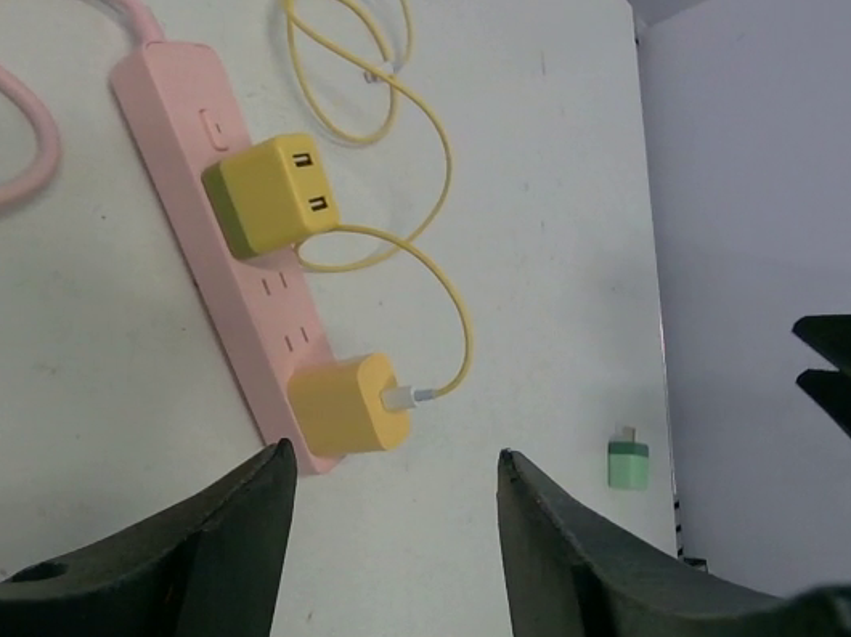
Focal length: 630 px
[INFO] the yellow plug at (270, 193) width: 2.0 in.
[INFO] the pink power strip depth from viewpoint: 10.2 in.
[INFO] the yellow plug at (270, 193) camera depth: 10.0 in.
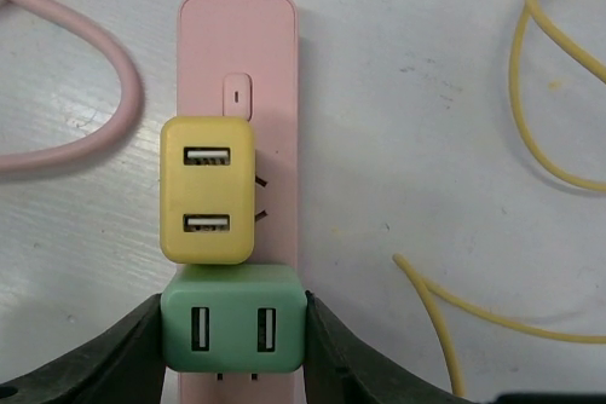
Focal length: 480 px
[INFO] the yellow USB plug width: 0.9 in.
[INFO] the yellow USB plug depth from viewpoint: 4.8 in.
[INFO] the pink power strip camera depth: 6.4 in.
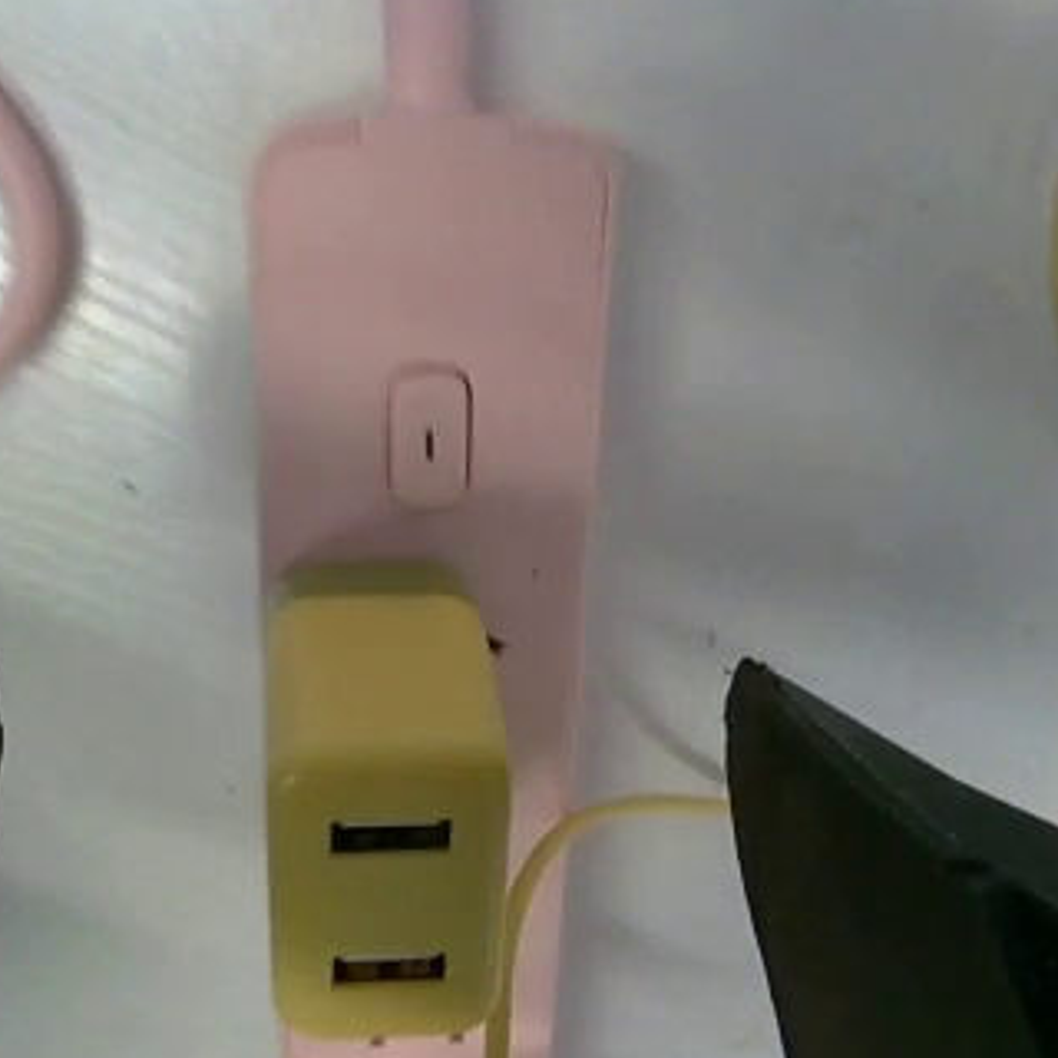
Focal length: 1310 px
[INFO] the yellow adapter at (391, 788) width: 1.0 in.
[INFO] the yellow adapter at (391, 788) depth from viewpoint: 5.3 in.
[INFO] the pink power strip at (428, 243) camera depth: 6.1 in.
